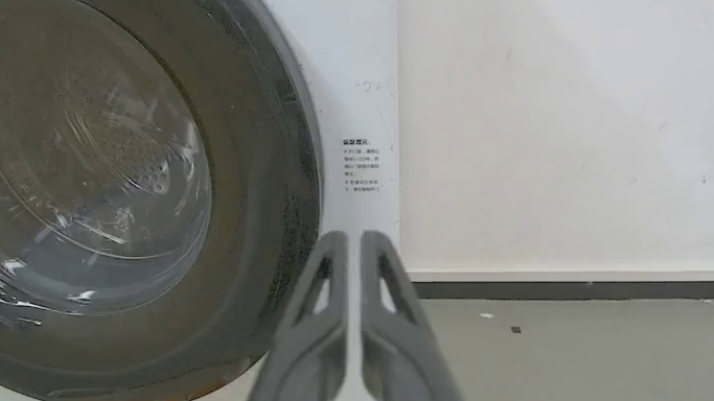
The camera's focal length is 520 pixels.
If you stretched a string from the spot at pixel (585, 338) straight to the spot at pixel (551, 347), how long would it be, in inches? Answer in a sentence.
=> The spot at pixel (585, 338) and the spot at pixel (551, 347) are 2.9 in apart.
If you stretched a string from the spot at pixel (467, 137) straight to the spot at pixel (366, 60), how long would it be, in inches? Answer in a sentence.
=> The spot at pixel (467, 137) and the spot at pixel (366, 60) are 22.6 in apart.
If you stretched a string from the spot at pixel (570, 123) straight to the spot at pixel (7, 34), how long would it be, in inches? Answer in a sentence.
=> The spot at pixel (570, 123) and the spot at pixel (7, 34) are 32.7 in apart.
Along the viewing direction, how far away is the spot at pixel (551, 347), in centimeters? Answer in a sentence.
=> Looking through the camera, the spot at pixel (551, 347) is about 92.4 cm away.
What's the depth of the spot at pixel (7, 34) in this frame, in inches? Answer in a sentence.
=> The spot at pixel (7, 34) sits 17.0 in from the camera.
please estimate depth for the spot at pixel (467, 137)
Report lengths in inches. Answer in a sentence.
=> Along the camera's viewing axis, the spot at pixel (467, 137) is 36.8 in out.
